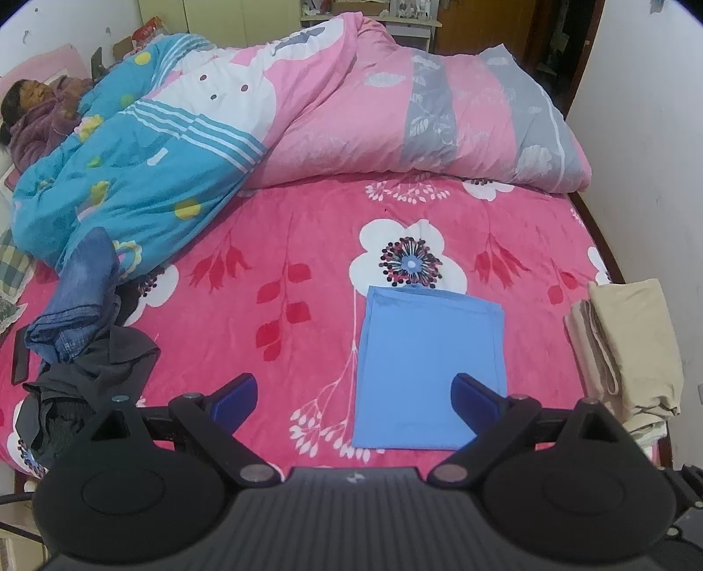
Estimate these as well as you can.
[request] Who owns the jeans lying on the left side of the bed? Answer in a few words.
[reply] Can't tell from the photo.
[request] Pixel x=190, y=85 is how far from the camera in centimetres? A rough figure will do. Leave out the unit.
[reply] 61
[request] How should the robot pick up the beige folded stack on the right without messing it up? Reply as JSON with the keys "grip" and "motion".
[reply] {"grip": "support the stack from underneath with both arms", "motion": "lift slowly and keep it level"}
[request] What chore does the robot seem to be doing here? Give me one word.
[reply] Folding
